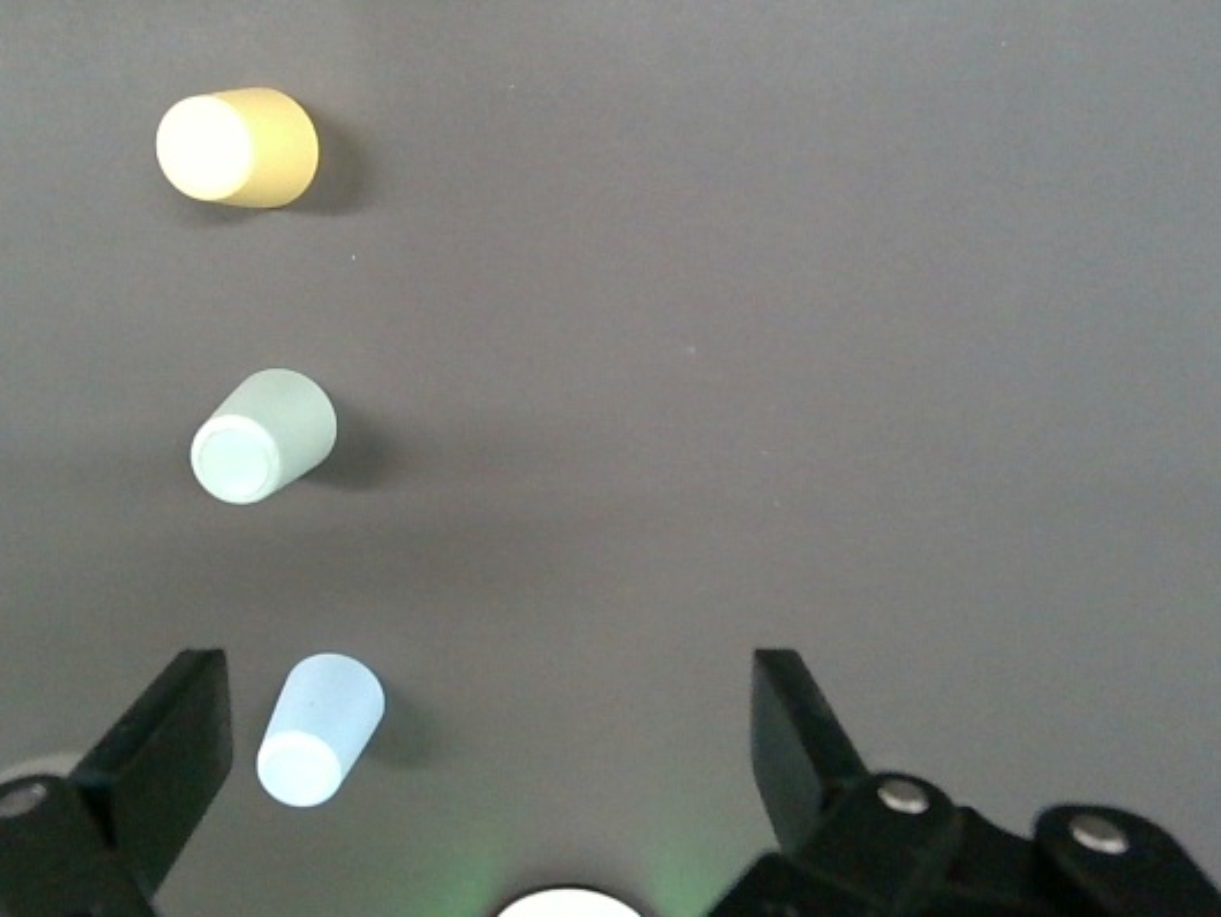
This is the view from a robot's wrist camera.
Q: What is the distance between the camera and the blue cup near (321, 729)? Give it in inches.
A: 23.1
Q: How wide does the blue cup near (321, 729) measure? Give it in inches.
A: 2.6
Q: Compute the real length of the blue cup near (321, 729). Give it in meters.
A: 0.105
